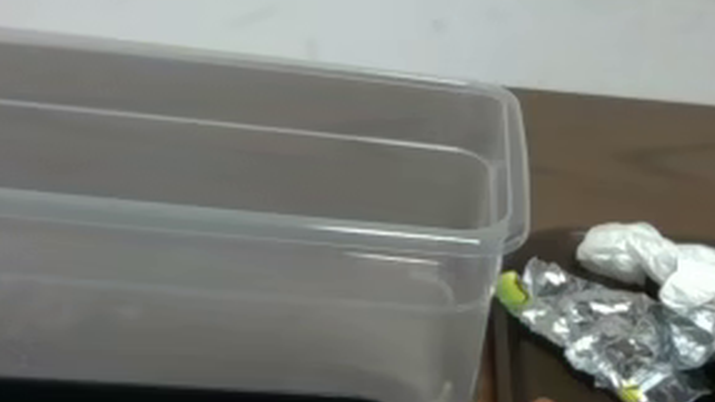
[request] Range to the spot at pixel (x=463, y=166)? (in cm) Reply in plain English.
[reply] Looking through the camera, the spot at pixel (x=463, y=166) is about 37.2 centimeters away.
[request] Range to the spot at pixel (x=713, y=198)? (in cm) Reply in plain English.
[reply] Looking through the camera, the spot at pixel (x=713, y=198) is about 47.9 centimeters away.
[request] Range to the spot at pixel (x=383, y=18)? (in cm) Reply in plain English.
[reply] Looking through the camera, the spot at pixel (x=383, y=18) is about 59.1 centimeters away.
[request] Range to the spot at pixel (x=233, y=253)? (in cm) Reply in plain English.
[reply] Looking through the camera, the spot at pixel (x=233, y=253) is about 26.7 centimeters away.
